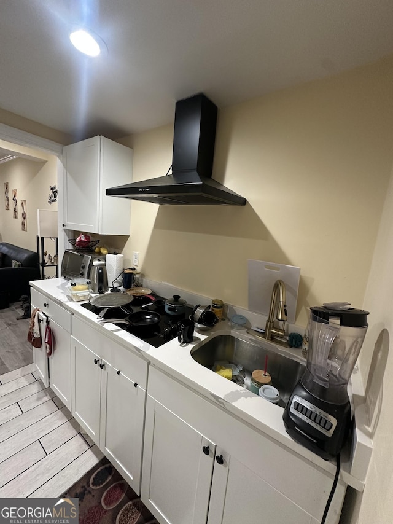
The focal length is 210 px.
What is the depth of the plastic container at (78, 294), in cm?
154.1
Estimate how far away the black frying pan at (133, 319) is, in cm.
132.0
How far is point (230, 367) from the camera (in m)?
1.240
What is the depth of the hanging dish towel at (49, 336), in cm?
165.3
